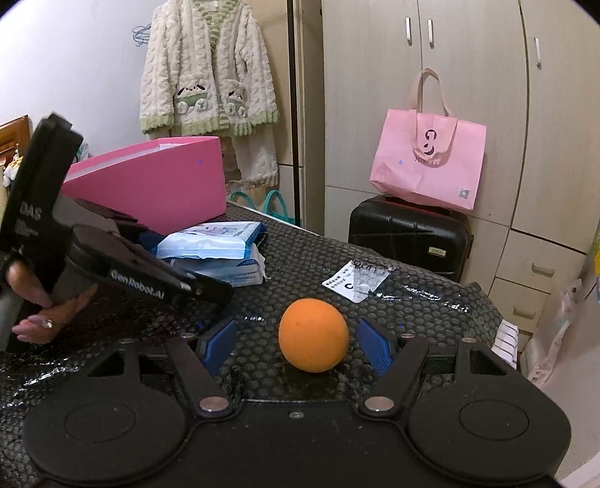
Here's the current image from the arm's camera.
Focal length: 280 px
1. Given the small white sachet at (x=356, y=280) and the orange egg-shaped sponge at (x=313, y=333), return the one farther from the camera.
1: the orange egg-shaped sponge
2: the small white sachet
2
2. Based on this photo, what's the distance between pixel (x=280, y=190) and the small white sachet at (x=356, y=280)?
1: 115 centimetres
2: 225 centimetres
1
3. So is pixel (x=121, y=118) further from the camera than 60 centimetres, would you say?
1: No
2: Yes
2
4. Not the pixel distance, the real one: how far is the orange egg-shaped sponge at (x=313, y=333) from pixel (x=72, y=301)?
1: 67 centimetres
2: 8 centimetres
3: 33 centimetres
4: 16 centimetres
4
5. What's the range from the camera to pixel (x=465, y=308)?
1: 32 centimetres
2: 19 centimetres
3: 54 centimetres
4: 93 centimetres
2
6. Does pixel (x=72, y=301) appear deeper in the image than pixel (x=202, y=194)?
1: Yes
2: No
2
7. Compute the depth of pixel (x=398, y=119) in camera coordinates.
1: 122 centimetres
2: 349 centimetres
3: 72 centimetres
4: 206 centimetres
3
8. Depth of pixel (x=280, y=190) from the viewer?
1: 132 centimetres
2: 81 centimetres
1
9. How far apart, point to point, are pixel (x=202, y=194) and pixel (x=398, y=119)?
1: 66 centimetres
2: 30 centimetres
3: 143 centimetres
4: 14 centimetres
1
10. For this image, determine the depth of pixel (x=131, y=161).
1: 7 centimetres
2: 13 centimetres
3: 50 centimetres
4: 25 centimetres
4
